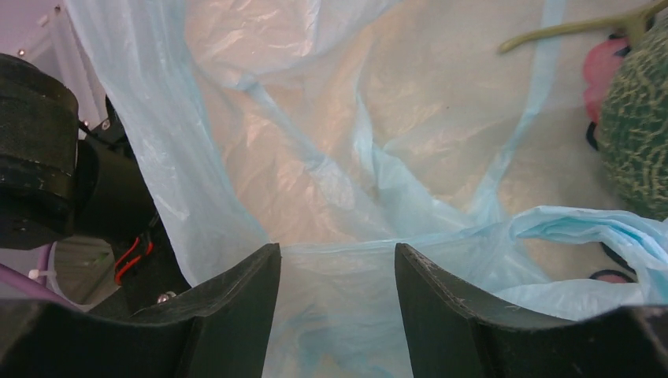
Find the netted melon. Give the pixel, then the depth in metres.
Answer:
[638, 141], 0.133 metres

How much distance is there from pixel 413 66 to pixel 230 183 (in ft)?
0.535

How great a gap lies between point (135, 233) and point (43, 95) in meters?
0.110

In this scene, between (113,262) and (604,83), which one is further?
(113,262)

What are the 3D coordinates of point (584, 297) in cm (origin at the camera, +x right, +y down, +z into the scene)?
(11.9, 5.1, 16.5)

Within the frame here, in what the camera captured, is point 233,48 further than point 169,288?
Yes

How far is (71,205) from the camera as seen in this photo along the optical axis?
18.3 cm

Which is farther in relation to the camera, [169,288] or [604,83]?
[169,288]

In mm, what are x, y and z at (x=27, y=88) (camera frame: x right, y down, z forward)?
(-156, -53, 169)

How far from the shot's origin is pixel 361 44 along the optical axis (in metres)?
0.268

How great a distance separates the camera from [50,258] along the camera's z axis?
29.7 centimetres

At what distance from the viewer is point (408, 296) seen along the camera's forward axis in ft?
0.394

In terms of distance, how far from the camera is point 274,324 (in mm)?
218

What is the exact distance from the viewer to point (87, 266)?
0.939ft

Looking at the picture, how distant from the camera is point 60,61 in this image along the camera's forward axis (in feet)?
1.208

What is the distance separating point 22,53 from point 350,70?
0.401 m

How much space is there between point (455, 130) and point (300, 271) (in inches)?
5.39

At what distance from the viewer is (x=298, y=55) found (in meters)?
0.282
